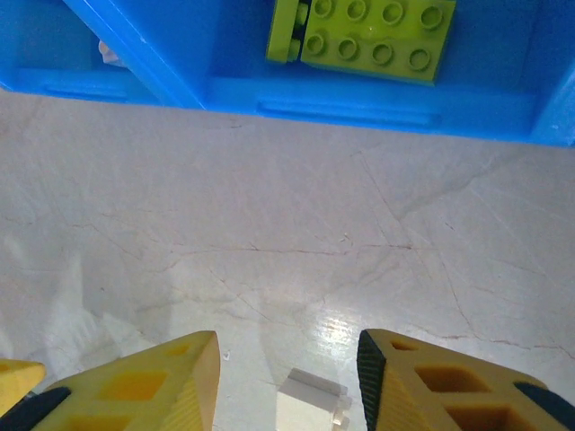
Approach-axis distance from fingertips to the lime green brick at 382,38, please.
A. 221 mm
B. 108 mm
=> B
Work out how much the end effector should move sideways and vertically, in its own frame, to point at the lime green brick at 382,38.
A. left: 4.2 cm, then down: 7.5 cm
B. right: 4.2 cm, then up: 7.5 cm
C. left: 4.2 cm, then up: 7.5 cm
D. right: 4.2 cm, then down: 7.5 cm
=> B
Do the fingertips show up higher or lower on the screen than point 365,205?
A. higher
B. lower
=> B
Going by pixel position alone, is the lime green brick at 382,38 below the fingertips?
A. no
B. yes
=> A
